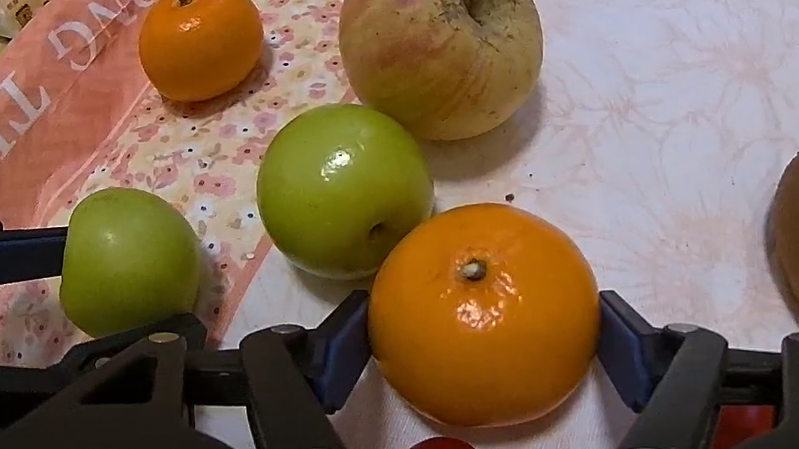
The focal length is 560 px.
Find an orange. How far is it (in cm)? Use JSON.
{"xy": [483, 312], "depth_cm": 11.4}
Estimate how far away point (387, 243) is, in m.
0.162
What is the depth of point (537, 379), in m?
0.114
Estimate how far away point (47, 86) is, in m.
0.204
